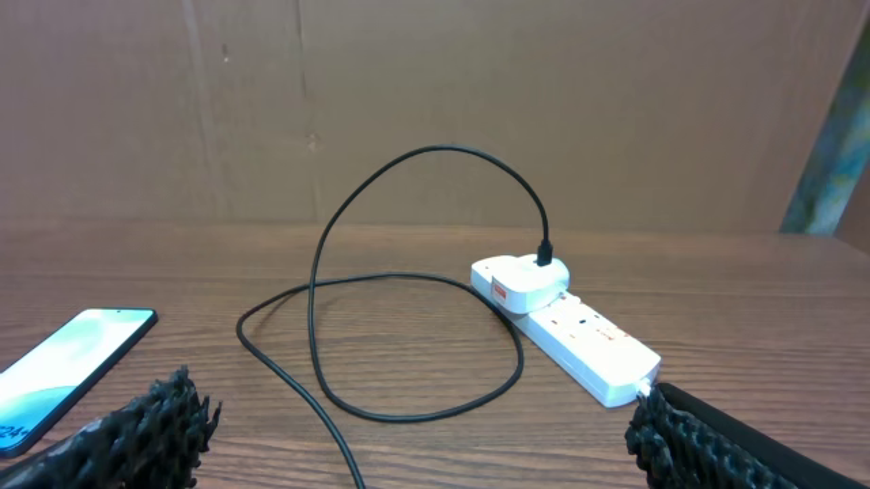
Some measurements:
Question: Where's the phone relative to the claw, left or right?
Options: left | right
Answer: left

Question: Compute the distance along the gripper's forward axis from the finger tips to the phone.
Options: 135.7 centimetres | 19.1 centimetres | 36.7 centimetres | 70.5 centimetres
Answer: 19.1 centimetres

